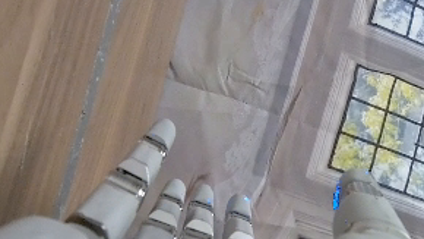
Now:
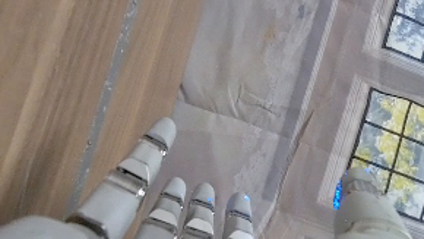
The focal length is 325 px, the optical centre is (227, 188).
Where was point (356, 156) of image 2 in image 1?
[342, 131]
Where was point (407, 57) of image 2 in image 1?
[392, 34]
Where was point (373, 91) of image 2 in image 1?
[359, 68]
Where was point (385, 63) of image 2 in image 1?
[371, 40]
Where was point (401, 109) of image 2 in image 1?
[386, 85]
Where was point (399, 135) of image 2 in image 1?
[384, 110]
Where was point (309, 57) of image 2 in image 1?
[297, 34]
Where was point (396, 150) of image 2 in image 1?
[382, 125]
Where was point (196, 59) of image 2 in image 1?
[185, 36]
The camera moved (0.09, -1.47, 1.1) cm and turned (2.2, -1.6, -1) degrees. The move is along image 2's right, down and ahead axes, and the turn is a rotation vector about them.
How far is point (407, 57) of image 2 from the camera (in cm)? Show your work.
Same point in image 1: (392, 34)
Lens distortion: small, but non-square pixels can throw off triangulation
Depth ~ 52.8 cm
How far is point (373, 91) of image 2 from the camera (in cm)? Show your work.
Same point in image 1: (359, 68)
Lens distortion: small, but non-square pixels can throw off triangulation
Depth ~ 52.3 cm
